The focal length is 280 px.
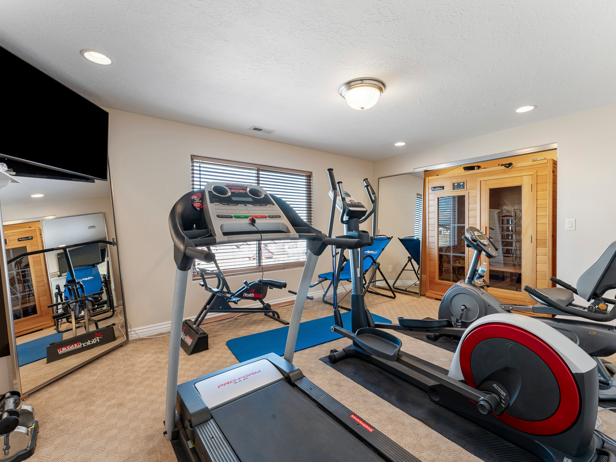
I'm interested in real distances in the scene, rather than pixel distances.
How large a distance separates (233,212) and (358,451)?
1337 millimetres

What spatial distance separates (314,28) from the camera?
1762 millimetres

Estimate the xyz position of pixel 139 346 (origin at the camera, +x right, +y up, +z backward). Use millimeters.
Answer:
(-1750, -1200, -2930)

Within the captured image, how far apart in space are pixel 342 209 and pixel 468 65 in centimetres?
151

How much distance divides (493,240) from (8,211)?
17.0 feet

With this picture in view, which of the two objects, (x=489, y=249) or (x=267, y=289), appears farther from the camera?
(x=267, y=289)

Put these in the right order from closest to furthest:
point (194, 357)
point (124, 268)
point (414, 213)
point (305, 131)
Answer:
1. point (194, 357)
2. point (124, 268)
3. point (305, 131)
4. point (414, 213)

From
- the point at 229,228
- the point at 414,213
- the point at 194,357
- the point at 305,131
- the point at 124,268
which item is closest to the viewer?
the point at 229,228

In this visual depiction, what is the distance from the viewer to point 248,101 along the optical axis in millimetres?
2809

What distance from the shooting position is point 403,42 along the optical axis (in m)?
1.88

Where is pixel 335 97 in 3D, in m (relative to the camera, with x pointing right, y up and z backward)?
(0.27, 1.32, -2.72)

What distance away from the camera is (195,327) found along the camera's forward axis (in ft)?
9.62

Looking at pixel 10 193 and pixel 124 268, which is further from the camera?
pixel 124 268

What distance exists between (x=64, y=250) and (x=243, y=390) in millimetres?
2017

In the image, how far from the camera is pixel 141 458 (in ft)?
4.96

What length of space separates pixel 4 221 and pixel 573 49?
4308mm

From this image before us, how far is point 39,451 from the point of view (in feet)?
5.22

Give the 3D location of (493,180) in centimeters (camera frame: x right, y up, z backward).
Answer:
(260, 70, -378)

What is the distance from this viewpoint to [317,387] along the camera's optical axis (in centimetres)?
184

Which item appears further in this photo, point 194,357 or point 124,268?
point 124,268

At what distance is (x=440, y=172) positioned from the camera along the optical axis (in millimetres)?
4453

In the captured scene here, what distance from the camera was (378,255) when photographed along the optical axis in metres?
4.19

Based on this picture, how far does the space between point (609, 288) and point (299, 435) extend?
228 cm
